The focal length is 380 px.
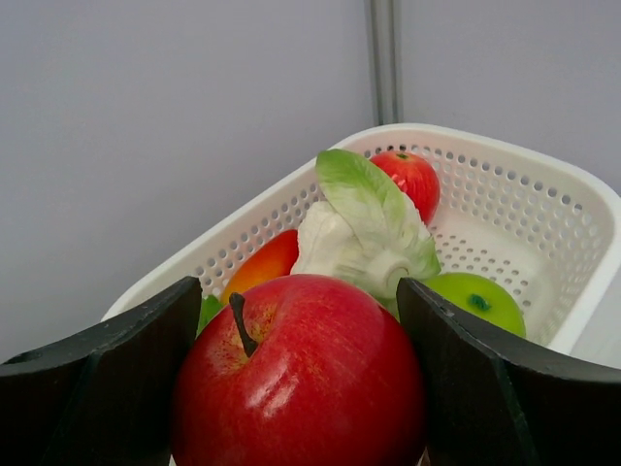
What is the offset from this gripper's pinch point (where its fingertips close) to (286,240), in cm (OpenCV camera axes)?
(-1.6, -1.7, 16.7)

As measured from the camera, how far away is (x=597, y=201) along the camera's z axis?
0.857ft

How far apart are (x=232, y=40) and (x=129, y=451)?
0.35 meters

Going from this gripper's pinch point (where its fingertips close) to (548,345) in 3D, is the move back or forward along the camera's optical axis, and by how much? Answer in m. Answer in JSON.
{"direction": "forward", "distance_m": 0.045}

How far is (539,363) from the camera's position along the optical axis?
78mm

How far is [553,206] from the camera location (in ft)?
0.97

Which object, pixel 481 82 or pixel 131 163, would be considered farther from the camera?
pixel 481 82

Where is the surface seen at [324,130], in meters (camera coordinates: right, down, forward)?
(0.018, -0.133, 0.479)

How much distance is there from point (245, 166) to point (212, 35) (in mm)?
136

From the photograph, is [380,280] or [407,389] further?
[380,280]

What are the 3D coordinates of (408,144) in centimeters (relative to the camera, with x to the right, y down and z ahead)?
(9.6, -8.9, 36.8)

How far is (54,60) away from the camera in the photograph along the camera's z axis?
280 millimetres

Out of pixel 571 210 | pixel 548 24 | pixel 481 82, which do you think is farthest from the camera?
pixel 481 82

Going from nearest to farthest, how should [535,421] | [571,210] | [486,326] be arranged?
[535,421]
[486,326]
[571,210]

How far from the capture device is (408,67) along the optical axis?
18.54 inches

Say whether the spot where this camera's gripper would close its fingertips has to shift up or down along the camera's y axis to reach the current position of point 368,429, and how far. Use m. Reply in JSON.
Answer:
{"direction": "down", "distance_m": 0.027}

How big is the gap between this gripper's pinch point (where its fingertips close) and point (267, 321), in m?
0.04

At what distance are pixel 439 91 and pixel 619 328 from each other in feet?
1.01

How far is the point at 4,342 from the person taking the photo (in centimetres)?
35.0

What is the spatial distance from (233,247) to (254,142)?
0.15 m

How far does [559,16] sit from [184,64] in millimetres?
324

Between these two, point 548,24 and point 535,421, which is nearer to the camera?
point 535,421

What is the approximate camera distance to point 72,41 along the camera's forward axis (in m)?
0.28

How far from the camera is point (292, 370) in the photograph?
0.09 m

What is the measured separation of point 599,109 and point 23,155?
483 mm

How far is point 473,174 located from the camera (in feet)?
1.14

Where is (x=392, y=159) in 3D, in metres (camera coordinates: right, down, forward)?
(0.073, -0.068, 0.338)
